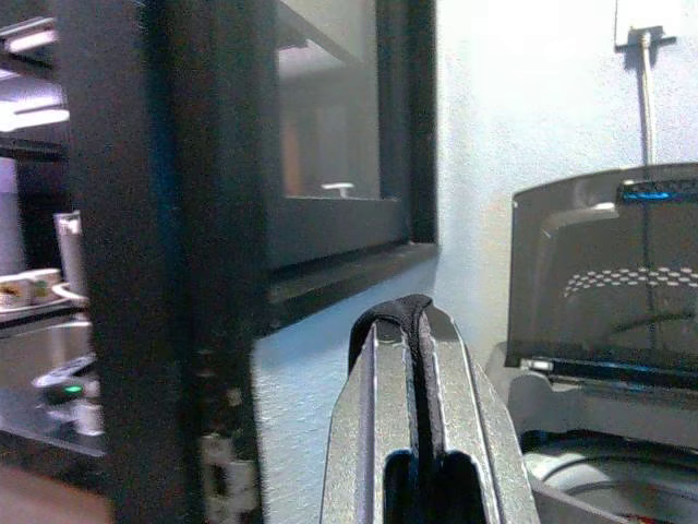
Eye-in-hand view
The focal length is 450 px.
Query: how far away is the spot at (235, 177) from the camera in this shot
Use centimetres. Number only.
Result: 28.6
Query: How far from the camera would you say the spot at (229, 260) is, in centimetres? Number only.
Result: 29.1
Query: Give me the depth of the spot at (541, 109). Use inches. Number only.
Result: 28.3
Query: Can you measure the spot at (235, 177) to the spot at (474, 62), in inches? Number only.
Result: 24.1
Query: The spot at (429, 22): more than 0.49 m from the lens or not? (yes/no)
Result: yes
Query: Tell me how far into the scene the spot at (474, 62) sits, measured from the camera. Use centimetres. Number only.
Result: 74.8
